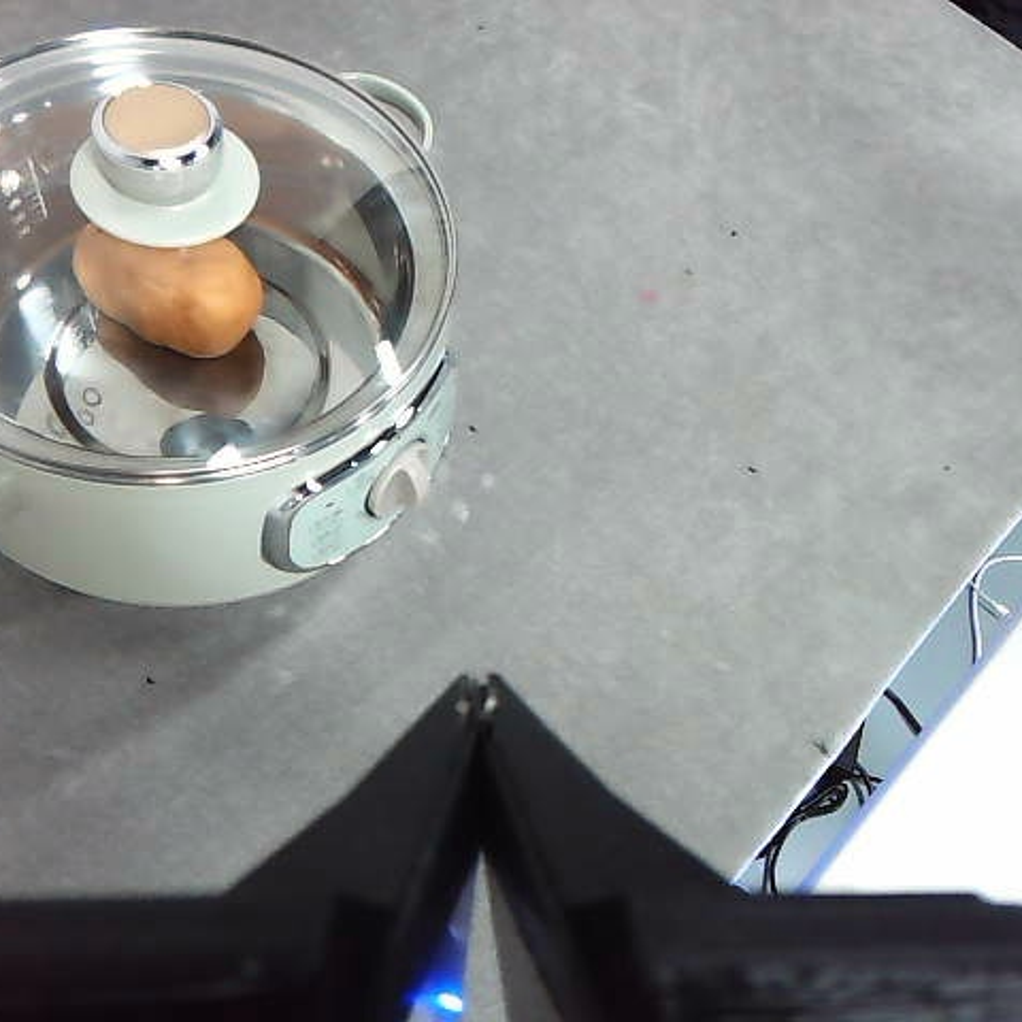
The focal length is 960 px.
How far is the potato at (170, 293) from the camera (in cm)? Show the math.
True size ≈ 8.3 cm
Edges: (79, 284), (263, 304)
Apparent size = √((263 - 79)² + (304 - 284)²) = 185 px
Depth = focal length × true size / apparent size = 960 × 8.3 / 185 = 43.1 cm
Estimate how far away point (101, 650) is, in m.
0.460
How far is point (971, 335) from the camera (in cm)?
63.1
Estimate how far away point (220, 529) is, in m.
0.396
